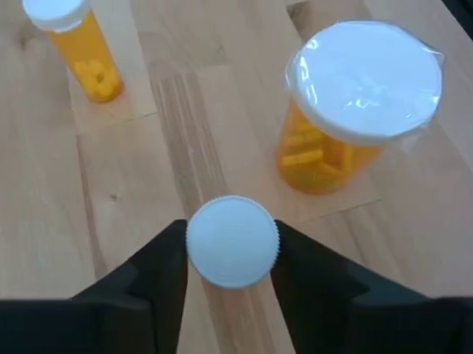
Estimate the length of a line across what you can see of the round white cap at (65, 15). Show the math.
Real size ≈ 2.2 cm
Edge pixels: (29, 15), (85, 15)
Size in pixels = 85 − 29 = 56 px
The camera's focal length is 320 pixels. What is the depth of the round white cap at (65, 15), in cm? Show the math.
Depth = focal length × real size / size in pixels = 320 × 2.2 / 56 = 12.6 cm
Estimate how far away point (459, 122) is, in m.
0.162
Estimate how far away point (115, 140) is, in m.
0.173
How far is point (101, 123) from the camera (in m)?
0.177
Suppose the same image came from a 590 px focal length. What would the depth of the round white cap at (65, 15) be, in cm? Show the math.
Depth = focal length × real size / size in pixels = 590 × 2.2 / 56 = 23.2 cm
